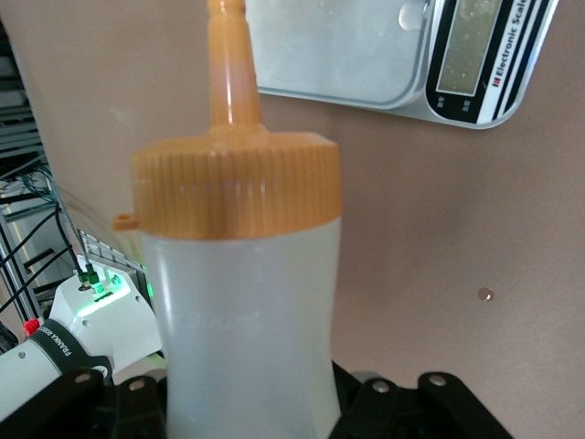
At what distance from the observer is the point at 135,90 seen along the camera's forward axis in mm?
397

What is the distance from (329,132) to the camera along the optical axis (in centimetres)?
28.5

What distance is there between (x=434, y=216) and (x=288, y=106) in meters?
0.147

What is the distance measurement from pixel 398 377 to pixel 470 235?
0.171 metres

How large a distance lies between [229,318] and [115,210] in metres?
0.523

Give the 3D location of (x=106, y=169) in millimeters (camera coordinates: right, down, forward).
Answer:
(-268, -73, 500)

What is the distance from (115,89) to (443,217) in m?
0.391

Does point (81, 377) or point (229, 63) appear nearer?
point (229, 63)

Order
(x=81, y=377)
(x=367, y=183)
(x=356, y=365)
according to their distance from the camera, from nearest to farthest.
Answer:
(x=81, y=377) → (x=367, y=183) → (x=356, y=365)

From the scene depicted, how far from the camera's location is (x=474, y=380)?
297 mm

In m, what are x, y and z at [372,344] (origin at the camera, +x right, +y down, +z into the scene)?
(0.076, 0.121, 0.345)

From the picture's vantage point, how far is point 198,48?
0.326 metres

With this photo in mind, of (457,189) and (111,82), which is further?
(111,82)

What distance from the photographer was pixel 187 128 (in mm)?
374

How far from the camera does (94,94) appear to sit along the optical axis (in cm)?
44.5

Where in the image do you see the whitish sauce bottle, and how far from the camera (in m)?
[242,303], 0.076 m

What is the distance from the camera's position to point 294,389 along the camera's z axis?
0.283ft

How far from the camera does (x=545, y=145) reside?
0.687ft
